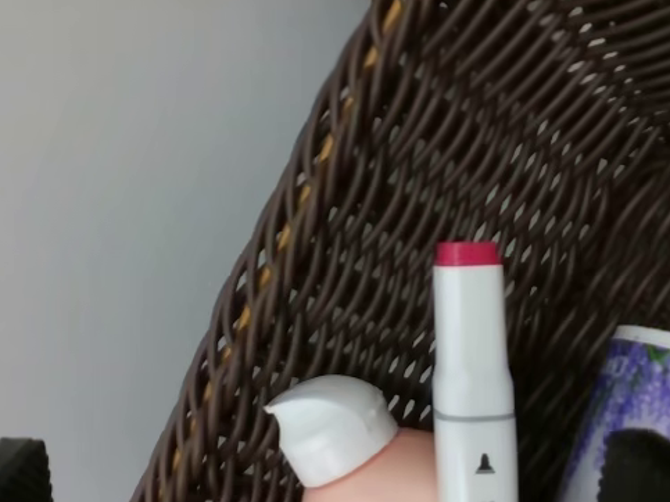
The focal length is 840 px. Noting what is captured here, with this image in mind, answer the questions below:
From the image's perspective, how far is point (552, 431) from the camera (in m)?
0.28

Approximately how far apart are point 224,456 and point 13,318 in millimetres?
92

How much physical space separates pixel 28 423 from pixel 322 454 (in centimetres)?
11.9

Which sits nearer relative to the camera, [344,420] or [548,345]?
[344,420]

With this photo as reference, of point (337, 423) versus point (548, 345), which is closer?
point (337, 423)

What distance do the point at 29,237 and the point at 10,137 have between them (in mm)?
33

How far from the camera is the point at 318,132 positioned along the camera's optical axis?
0.744 feet

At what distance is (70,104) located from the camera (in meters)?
0.27

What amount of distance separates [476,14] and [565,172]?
6.6 cm

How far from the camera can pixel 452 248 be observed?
20.4 centimetres

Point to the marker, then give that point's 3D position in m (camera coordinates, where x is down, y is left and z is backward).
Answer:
[475,407], at (0.036, -0.033, -0.199)

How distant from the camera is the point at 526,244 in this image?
0.898 ft

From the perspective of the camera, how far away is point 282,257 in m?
0.23

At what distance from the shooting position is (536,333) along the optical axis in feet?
0.93

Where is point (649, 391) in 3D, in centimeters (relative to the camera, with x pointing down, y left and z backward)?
(3.0, -6.8, -18.8)

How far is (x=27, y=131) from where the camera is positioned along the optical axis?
0.27 m

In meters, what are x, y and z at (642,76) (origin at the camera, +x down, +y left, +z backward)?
(-0.051, -0.091, -0.257)
